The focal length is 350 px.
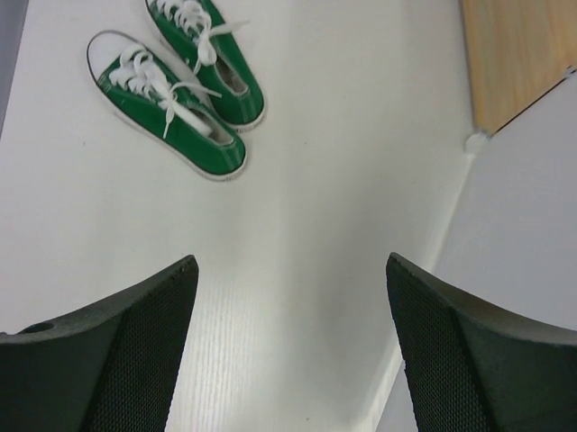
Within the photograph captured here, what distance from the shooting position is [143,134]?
45.7 centimetres

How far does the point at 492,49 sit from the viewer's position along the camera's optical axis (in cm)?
43.6

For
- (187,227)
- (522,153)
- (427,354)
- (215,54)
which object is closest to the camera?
(427,354)

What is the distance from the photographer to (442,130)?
0.478m

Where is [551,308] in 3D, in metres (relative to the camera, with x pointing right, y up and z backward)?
(0.192, -0.068, -0.260)

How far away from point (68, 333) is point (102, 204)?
1.356 feet

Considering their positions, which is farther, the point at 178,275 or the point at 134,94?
the point at 134,94

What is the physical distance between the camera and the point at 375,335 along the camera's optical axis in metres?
0.416

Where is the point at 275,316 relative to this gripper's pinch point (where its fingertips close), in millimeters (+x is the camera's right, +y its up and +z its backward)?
(-20, -98, -265)

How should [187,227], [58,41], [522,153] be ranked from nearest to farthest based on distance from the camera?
[522,153] → [187,227] → [58,41]

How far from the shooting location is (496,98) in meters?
0.425

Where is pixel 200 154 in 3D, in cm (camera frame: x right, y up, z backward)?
(-10.9, 7.4, -41.3)

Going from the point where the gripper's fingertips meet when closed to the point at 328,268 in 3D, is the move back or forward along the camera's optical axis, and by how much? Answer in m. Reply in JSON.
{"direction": "forward", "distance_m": 0.281}

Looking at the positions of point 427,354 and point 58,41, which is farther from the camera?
point 58,41

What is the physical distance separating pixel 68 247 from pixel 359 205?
0.359 metres

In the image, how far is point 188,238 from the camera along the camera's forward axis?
43.0cm

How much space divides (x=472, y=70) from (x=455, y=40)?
6.6 centimetres

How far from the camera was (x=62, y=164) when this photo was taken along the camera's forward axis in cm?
44.4

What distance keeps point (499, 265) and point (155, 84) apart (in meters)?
0.407

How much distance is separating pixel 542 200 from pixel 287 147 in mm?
286

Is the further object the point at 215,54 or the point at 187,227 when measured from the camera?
the point at 187,227

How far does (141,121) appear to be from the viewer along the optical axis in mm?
432

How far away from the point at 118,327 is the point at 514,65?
0.468 meters

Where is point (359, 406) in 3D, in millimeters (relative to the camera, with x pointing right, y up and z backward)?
(74, -215, -397)

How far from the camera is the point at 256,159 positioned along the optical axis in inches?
17.97

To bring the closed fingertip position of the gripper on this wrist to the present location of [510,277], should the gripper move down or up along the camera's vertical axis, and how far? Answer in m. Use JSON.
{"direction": "down", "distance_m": 0.036}

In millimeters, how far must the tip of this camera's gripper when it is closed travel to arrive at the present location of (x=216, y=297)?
291
